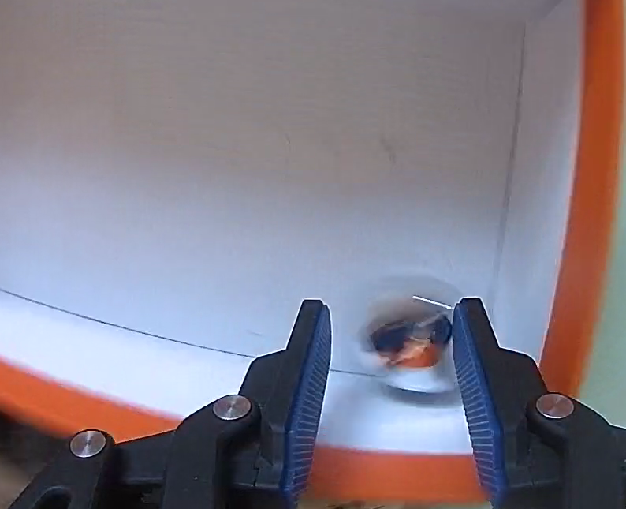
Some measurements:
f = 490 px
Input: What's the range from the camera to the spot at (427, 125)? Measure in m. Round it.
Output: about 0.14 meters
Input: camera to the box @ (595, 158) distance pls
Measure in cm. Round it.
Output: about 9 centimeters
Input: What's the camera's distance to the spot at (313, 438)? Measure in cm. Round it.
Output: about 9 centimeters
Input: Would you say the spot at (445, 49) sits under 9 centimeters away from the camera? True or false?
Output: false
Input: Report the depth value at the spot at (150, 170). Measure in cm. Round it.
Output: about 15 centimeters
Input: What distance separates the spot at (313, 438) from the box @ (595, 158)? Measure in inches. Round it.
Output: about 3 inches
